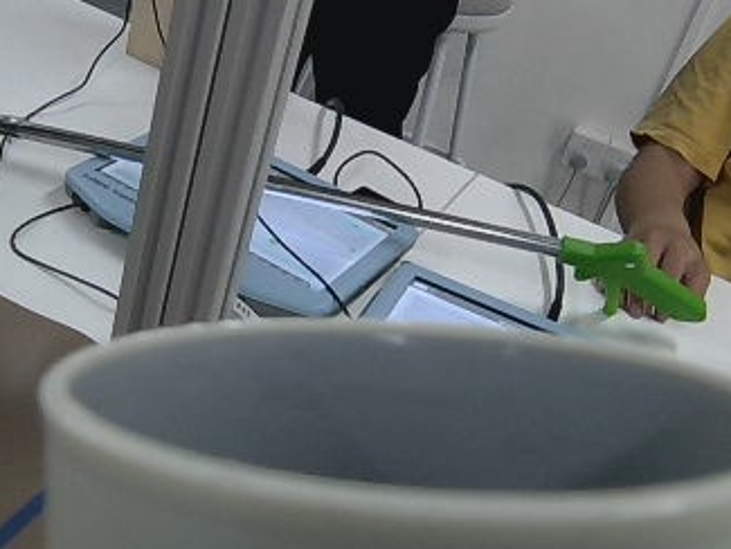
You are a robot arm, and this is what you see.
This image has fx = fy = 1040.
how far away is the spot at pixel (x=111, y=511) from the camera in this shot
I need it in mm. No need to be exact. Answer: about 101 millimeters
What is the true 3D distance from the spot at pixel (x=244, y=122) to the spot at pixel (x=250, y=446), in mm? No need to be exact. Answer: about 371 millimeters
Between the spot at pixel (x=250, y=446) and the spot at pixel (x=570, y=124), what's closest to the camera? Answer: the spot at pixel (x=250, y=446)
the depth at the spot at pixel (x=244, y=122), in mm? No need to be exact. Answer: about 514 millimeters
